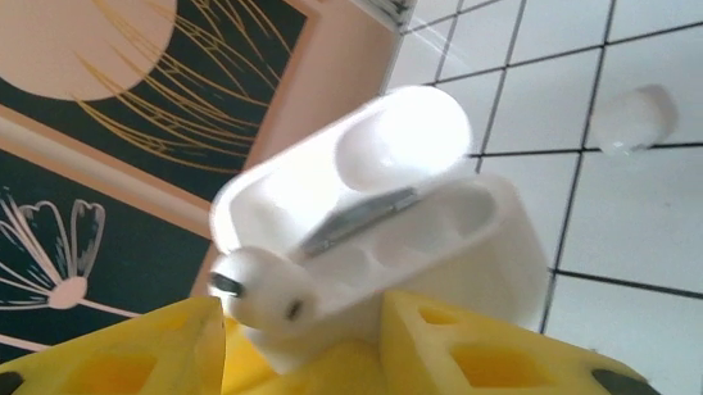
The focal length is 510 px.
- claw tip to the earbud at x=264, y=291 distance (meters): 0.010
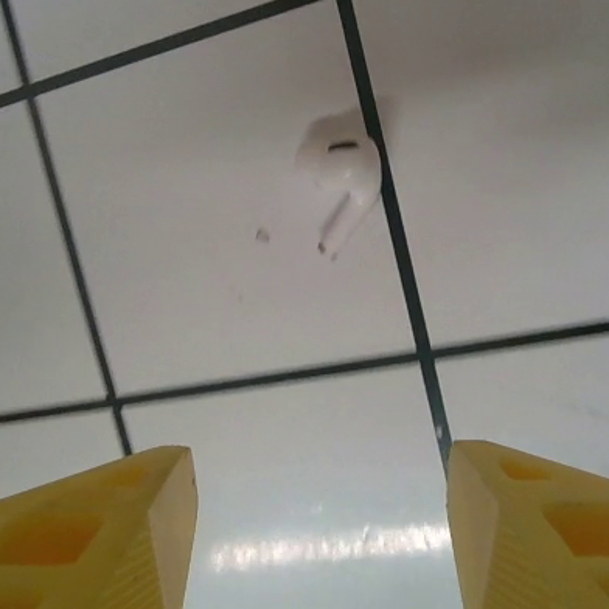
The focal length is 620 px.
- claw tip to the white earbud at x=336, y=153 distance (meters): 0.092
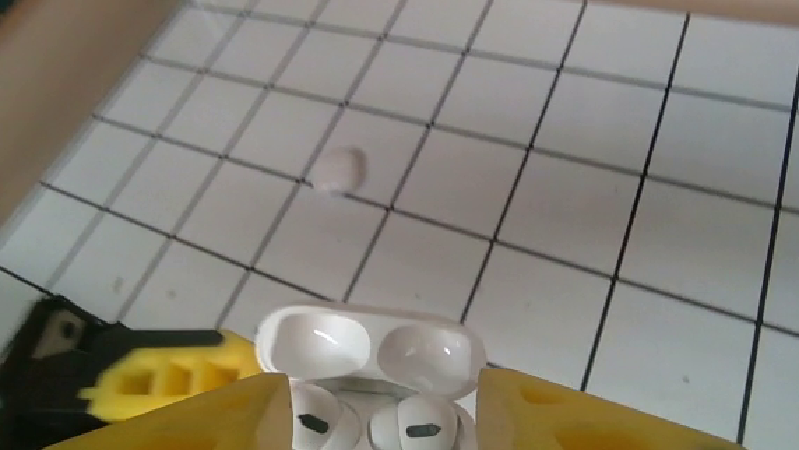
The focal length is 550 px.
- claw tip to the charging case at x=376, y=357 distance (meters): 0.047
